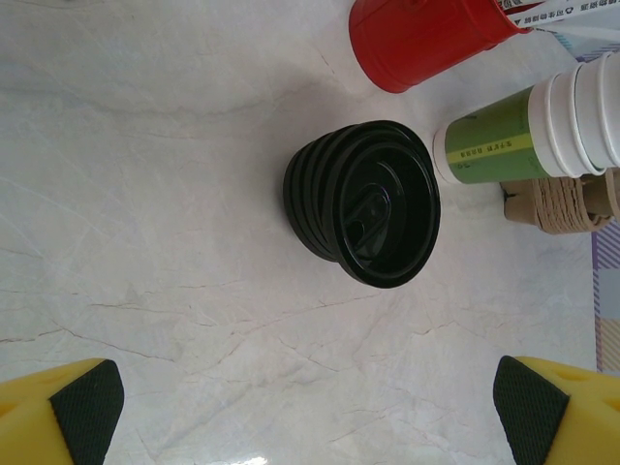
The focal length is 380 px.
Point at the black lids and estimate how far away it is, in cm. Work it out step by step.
Location: (373, 203)
Opposite edges: (342, 129), (385, 288)
Apparent size = √((385 − 342)² + (288 − 129)²) = 165 px
Physical size ≈ 9.5 cm
Distance = focal length × physical size / apparent size = 380 × 9.5 / 165 = 21.9 cm
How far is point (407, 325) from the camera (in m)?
0.337
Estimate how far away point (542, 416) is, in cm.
7.6
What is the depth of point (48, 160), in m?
0.187
